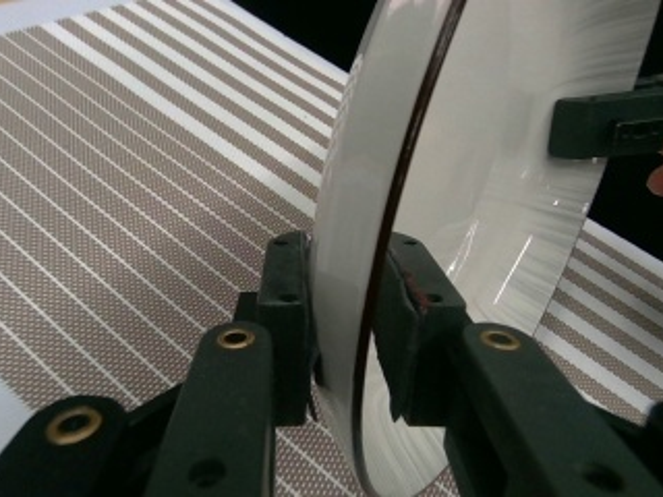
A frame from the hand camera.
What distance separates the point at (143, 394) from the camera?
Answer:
Depth: 16.2 centimeters.
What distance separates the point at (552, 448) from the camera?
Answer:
Depth: 5.1 centimeters.
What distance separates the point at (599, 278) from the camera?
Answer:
Depth: 27.7 centimeters.
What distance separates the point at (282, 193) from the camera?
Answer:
Depth: 24.6 centimeters.
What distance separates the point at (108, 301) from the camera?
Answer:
Depth: 17.9 centimeters.
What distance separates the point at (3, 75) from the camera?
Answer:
Depth: 24.0 centimeters.
